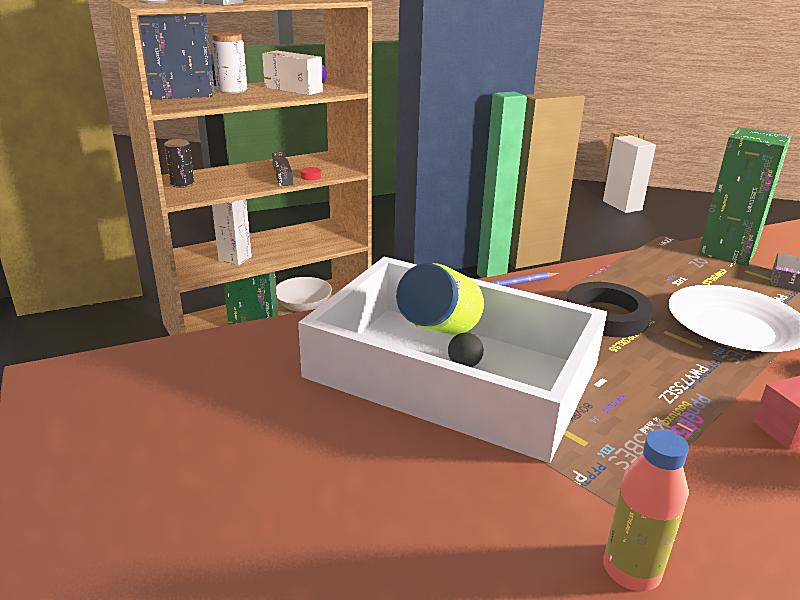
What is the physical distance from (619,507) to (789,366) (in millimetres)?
442

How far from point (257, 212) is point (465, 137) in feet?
3.752

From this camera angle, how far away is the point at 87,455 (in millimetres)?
662

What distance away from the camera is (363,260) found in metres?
2.175

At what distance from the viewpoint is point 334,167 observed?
206.1 centimetres

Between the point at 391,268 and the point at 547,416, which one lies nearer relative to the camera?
the point at 547,416

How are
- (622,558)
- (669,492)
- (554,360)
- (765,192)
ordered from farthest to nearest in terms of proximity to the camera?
1. (765,192)
2. (554,360)
3. (622,558)
4. (669,492)

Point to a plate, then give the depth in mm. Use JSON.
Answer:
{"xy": [737, 318], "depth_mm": 923}

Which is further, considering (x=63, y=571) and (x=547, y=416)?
(x=547, y=416)

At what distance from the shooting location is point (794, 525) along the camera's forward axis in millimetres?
604

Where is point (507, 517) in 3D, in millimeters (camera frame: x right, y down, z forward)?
(97, 197, 605)

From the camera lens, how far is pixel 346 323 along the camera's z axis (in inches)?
32.49

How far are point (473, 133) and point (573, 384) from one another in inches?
69.50

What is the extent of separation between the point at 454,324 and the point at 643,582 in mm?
320

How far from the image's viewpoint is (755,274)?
3.460ft

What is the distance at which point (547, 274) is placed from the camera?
1.019m

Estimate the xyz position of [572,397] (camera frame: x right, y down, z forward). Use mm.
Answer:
(181, 102, 698)

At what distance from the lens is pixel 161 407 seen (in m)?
0.731

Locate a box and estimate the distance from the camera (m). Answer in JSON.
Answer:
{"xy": [743, 194], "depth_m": 1.043}
